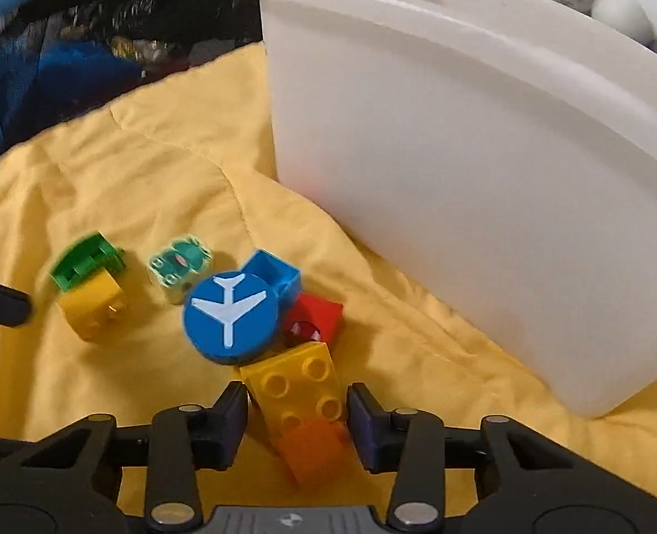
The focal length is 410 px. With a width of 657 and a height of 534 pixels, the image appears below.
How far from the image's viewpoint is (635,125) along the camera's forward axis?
81 millimetres

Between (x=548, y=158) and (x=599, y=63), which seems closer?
(x=548, y=158)

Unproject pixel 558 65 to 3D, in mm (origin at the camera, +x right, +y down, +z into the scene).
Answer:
(62, -55, 89)

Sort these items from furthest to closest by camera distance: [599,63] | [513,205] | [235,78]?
[235,78] > [599,63] > [513,205]

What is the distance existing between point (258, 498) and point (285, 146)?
176 mm

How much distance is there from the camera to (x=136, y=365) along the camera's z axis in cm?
16.5

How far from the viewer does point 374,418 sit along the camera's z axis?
9.9 cm

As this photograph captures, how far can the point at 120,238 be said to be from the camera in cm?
21.0

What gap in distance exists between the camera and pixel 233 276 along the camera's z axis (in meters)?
0.17

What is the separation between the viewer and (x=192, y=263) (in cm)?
19.1

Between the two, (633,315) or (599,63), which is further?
(599,63)

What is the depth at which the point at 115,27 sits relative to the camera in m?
0.80

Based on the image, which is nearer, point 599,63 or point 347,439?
point 347,439

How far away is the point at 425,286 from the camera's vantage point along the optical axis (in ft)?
0.66

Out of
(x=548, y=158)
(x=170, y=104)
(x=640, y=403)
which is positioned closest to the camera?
(x=548, y=158)

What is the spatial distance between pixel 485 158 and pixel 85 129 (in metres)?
0.30

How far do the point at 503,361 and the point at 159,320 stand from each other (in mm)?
162

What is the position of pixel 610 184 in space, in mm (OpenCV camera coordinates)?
(86, -26, 103)

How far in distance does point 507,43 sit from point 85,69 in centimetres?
73.9

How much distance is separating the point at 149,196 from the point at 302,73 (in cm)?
12.2

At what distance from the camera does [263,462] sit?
0.476 feet

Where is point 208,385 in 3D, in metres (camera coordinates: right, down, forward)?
(-0.050, 0.049, 0.163)

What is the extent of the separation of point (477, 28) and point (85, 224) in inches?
8.83
